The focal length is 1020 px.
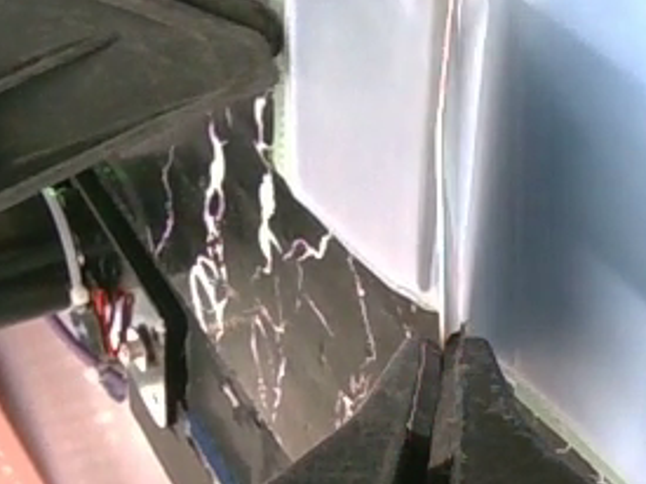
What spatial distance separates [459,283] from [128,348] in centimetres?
27.9

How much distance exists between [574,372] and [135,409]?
360 mm

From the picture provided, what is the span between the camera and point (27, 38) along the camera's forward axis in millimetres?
228

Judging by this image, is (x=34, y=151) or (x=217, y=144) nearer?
(x=34, y=151)

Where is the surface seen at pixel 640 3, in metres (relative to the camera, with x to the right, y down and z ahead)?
(0.046, -0.035, 0.142)

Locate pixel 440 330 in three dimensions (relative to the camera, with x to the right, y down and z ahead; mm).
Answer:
(28, 20, 234)

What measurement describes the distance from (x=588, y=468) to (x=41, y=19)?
146 millimetres

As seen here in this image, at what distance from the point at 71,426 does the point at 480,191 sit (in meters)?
0.527

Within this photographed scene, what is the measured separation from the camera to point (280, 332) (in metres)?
0.322

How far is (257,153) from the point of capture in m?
0.303

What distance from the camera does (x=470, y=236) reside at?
0.196m

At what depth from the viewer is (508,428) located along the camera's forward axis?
10.1 centimetres

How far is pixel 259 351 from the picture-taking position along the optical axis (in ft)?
1.124

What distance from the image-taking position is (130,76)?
234mm

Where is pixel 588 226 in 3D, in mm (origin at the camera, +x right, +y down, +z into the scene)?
(45, -3, 166)

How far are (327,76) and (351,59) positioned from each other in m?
0.011

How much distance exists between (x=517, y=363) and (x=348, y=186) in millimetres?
57

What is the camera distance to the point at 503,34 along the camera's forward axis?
0.559ft

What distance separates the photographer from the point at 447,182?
0.196 metres
